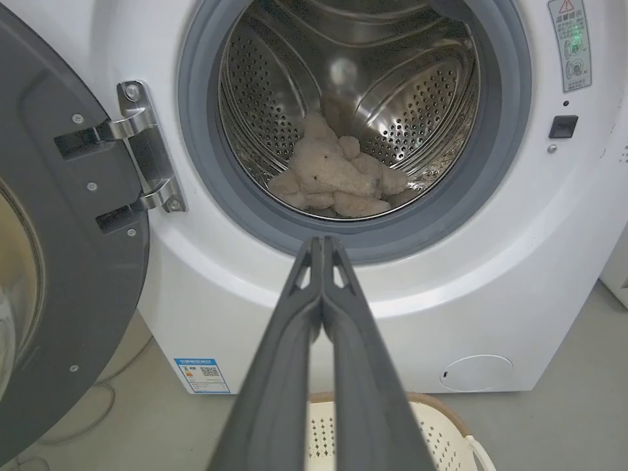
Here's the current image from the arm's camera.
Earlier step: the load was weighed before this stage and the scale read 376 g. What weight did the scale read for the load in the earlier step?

376 g

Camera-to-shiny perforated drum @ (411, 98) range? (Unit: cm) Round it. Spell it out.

Sixty-five centimetres

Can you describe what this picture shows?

A gripper points toward an open white front-loading washing machine with a pale plush toy in its metal drum and a light-coloured basket on the floor below.

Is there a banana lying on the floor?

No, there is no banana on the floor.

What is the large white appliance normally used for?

It is normally used for washing clothes.

